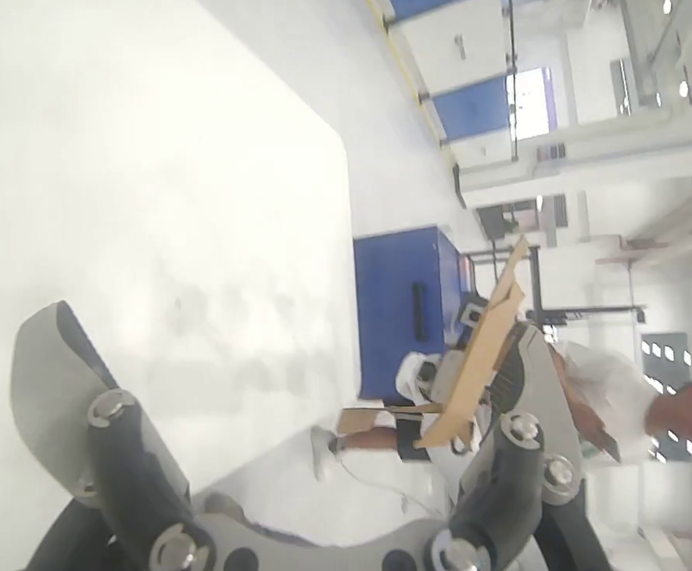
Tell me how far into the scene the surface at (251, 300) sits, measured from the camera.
It's about 0.519 meters away.

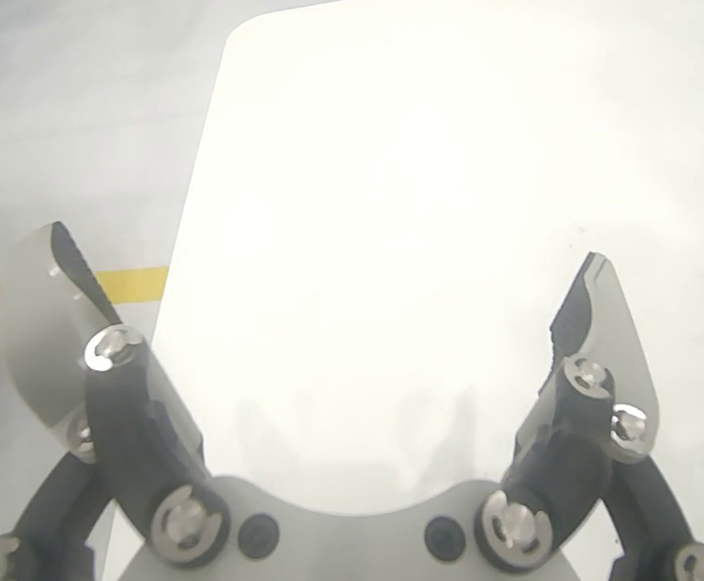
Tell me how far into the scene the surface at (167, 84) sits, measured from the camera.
It's about 1.542 meters away.

